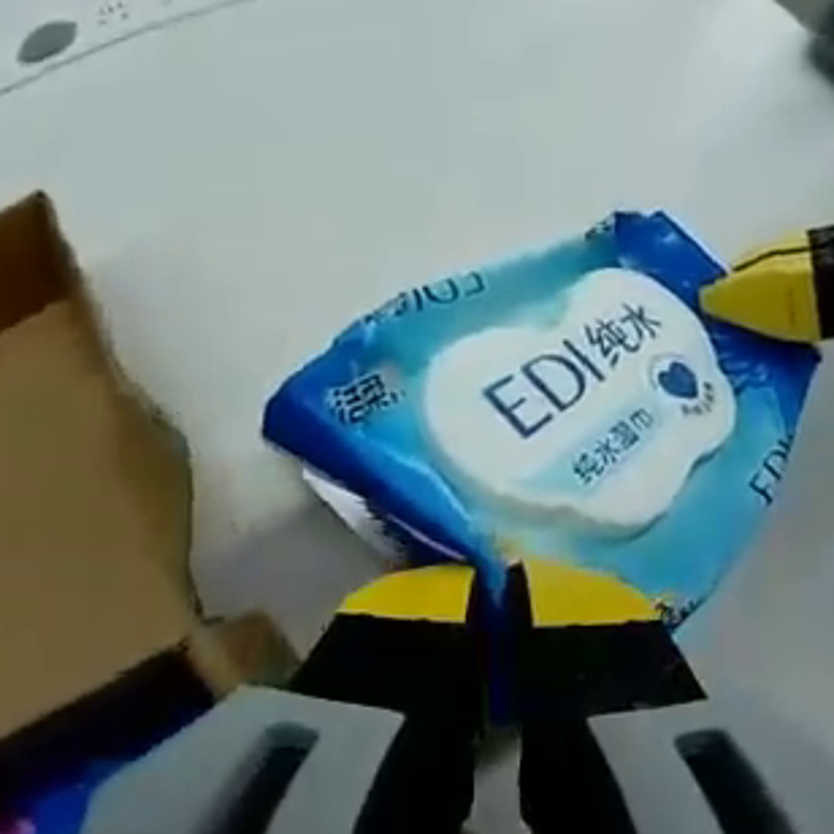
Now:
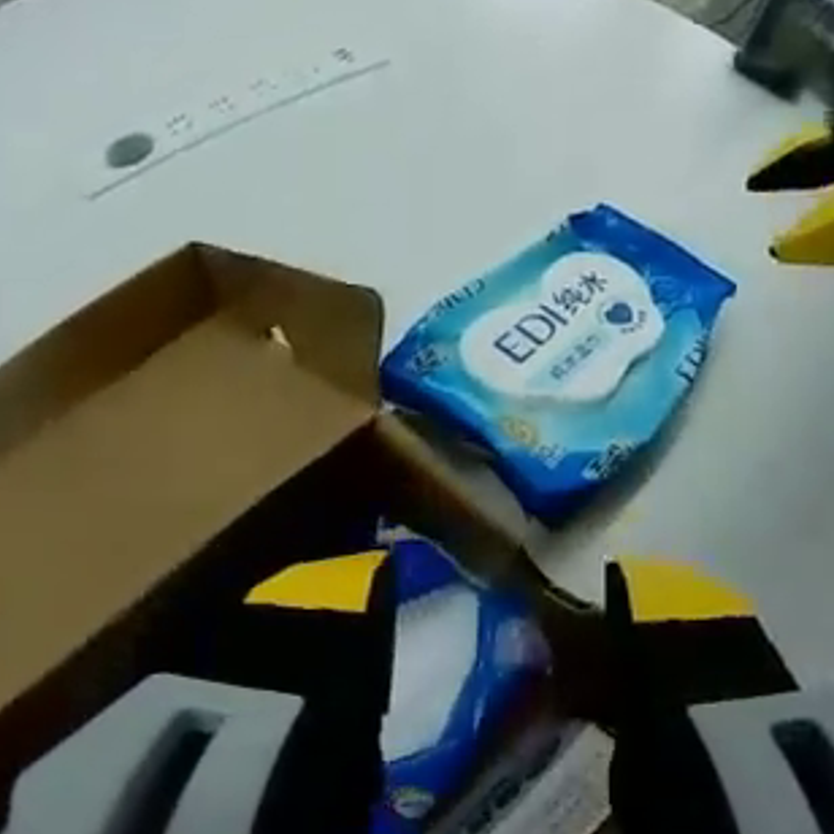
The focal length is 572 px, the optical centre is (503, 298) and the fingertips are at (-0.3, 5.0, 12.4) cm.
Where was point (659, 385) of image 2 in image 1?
[726, 505]
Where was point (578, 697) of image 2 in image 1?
out of view
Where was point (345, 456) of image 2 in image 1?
[147, 681]
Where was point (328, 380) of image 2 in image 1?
[149, 534]
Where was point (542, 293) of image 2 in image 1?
[568, 322]
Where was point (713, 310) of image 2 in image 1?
[798, 394]
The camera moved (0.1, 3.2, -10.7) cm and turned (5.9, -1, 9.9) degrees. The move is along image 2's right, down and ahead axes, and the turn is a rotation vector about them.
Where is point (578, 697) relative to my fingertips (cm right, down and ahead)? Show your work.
In image 1: out of view, so can't triangulate
Estimated depth ≈ 16.1 cm
Right of the camera ≈ 2.6 cm
Down from the camera ≈ 13.7 cm
Offset = (right, down, depth) - fingertips = (2.6, 13.7, 16.1) - (-0.3, 5.0, 12.4) = (2.9, 8.7, 3.7) cm
Between the fingers? no
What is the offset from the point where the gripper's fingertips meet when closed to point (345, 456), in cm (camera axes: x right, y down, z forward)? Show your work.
In image 1: (147, 681)
Lens distortion: too large to triangulate
Estimated depth ≈ 17.4 cm
Right of the camera ≈ -5.1 cm
Down from the camera ≈ 5.1 cm
Offset = (right, down, depth) - fingertips = (-5.1, 5.1, 17.4) - (-0.3, 5.0, 12.4) = (-4.8, 0.1, 5.0) cm
Between the fingers? no
